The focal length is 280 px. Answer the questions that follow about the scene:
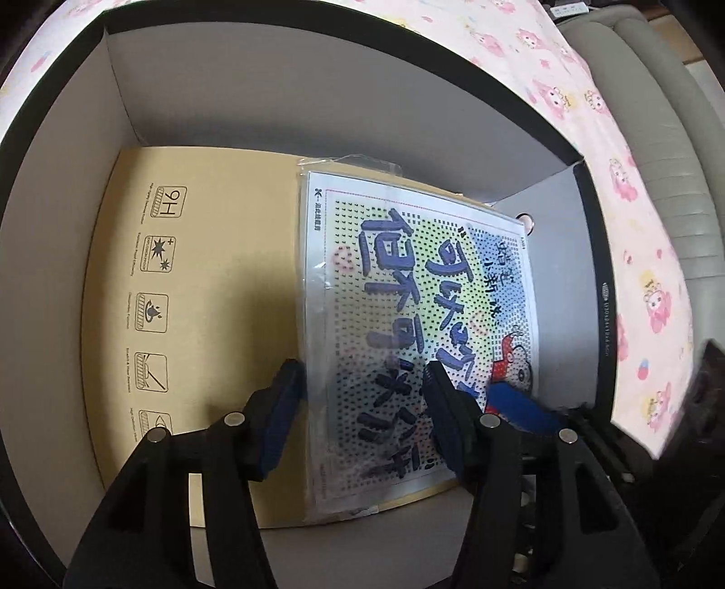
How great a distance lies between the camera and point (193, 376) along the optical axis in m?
0.10

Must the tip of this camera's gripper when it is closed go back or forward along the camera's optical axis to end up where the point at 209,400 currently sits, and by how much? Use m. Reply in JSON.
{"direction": "back", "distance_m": 0.028}

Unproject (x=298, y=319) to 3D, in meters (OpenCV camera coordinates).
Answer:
(-0.028, 0.011, 0.122)

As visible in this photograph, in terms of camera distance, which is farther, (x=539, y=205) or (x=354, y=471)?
(x=539, y=205)

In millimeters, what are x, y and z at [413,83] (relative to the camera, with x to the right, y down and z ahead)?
(27, -108, 110)

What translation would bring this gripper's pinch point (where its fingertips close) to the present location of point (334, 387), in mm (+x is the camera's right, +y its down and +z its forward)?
(-12, 8, -7)

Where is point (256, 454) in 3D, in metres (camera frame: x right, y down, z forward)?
(-0.029, 0.045, 0.065)

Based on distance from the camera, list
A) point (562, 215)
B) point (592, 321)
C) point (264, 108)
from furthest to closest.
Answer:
1. point (562, 215)
2. point (592, 321)
3. point (264, 108)

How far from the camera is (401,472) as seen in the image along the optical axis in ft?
0.42

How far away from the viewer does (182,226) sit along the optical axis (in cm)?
10.5

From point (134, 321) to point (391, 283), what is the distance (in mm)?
127

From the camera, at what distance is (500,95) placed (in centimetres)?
11.0

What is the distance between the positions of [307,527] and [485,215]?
0.744 ft

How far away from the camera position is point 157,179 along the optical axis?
0.331 ft

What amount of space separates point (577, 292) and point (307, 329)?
185 mm

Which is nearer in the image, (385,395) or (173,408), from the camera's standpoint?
(173,408)

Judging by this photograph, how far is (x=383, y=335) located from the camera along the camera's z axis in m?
0.14

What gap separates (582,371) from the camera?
14.6cm

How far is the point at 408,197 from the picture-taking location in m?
0.15

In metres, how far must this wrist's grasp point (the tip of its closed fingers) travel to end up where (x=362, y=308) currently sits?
0.03

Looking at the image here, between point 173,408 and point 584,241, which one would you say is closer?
point 173,408

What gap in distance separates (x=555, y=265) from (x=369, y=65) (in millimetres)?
187

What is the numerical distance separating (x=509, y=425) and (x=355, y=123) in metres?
0.16

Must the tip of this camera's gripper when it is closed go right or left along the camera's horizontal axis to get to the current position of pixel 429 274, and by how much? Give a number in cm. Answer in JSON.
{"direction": "right", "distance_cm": 3.9}

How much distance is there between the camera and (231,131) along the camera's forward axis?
5.11 inches

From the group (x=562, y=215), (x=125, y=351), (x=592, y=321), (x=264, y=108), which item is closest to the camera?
(x=125, y=351)

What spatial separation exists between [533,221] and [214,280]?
23.2cm
